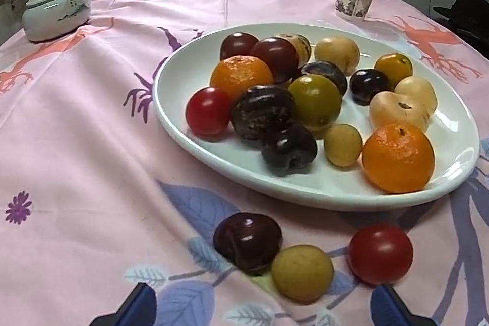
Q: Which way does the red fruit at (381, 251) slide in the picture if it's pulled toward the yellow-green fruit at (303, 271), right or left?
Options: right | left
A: left
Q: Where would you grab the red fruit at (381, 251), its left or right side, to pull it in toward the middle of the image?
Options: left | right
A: left
